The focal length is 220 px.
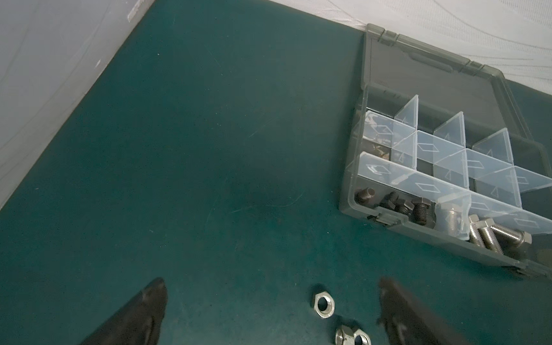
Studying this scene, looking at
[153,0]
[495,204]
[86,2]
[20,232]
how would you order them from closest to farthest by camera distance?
[20,232] < [495,204] < [86,2] < [153,0]

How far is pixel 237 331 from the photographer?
9.34 inches

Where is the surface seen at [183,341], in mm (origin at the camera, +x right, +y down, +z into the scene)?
(-96, 164, 226)

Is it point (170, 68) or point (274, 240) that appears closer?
point (274, 240)

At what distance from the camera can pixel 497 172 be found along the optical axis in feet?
1.065

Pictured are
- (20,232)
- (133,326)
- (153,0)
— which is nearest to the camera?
(133,326)

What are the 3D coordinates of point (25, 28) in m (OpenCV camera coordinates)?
(-0.306, -0.164, 0.256)

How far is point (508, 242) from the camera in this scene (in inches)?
12.44

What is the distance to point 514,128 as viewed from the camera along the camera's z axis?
416 millimetres

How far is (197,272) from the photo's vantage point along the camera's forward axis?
9.86 inches

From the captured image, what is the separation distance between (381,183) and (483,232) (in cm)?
14.8

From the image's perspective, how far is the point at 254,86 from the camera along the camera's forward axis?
361mm

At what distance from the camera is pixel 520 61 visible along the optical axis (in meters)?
0.456

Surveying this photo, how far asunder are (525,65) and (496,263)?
0.435 metres

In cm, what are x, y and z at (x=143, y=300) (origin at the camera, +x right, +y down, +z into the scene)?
(-4.8, 4.3, 7.8)

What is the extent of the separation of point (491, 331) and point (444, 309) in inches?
2.43

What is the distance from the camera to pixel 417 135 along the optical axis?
313 millimetres

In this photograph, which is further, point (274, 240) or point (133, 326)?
point (274, 240)

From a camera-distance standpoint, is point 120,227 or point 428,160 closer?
point 120,227

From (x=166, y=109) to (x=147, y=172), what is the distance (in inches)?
3.79

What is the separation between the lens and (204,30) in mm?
390

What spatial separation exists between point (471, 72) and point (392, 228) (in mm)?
403

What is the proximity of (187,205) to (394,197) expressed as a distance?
0.927 ft
